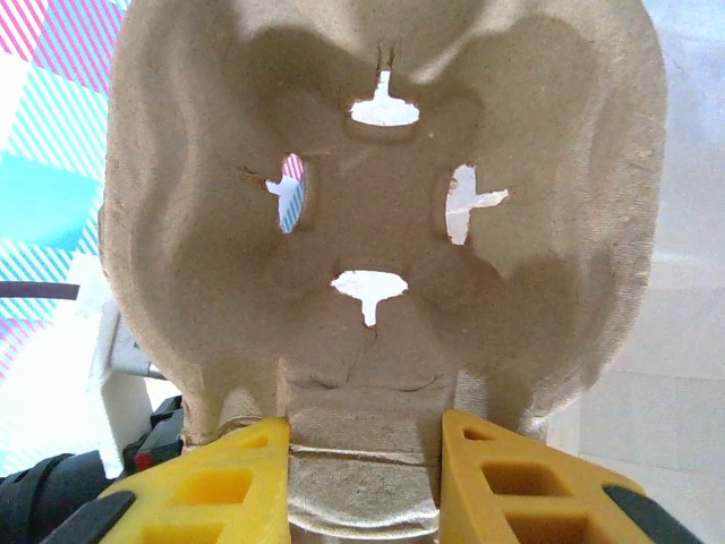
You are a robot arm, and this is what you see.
The brown cardboard cup carrier @ (385, 204) is further than pixel (499, 449) by how much? No need to be exact.
5 cm
How far is pixel (617, 111) from me, looking through this camera? No need to be exact.
8 cm
distance camera pixel (88, 447)
No need to be exact.
58 cm
i need the depth for pixel (248, 323)
No need to be exact.
10 cm
depth of pixel (640, 70)
No need to be exact.
8 cm
Depth of pixel (163, 91) from the viewer? No need to be exact.
8 cm
From the camera, how far is pixel (586, 384)? No need to be exact.
9 cm
